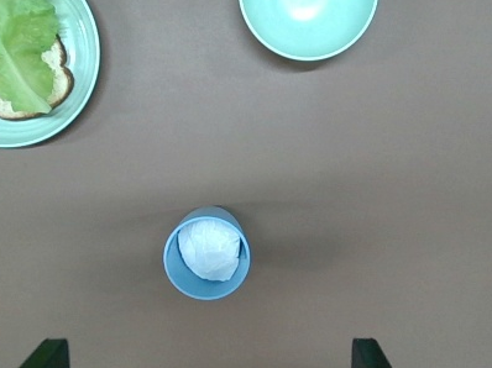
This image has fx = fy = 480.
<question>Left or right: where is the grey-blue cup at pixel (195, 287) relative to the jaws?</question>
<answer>left</answer>
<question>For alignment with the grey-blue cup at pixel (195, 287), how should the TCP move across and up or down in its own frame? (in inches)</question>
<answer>left 1.4 inches / down 3.1 inches</answer>
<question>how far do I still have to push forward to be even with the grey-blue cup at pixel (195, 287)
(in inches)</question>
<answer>11.6 inches</answer>
